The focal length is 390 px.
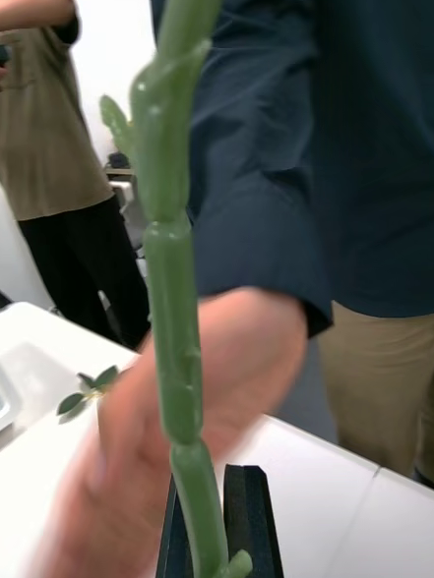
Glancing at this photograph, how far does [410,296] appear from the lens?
1.590ft

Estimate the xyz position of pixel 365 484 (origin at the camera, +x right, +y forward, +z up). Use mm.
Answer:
(150, 390, -197)

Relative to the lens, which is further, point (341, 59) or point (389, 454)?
point (389, 454)

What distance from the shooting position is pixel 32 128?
1.16 meters

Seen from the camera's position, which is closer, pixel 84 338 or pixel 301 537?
pixel 301 537

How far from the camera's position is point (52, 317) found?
833mm

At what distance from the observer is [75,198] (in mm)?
1285

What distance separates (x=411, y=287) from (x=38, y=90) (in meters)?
1.15

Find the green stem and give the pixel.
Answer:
(178, 293)

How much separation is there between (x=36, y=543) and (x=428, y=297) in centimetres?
53.3

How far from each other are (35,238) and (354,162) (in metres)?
1.28

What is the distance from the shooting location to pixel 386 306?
503 millimetres

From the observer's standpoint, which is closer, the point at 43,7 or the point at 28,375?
the point at 28,375

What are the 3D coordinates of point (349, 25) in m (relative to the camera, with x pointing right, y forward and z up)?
(0.112, 0.323, 0.223)

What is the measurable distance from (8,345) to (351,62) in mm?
761

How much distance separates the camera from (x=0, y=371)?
1.771ft

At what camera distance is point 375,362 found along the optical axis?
0.55 m

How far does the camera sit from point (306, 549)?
35.2 centimetres
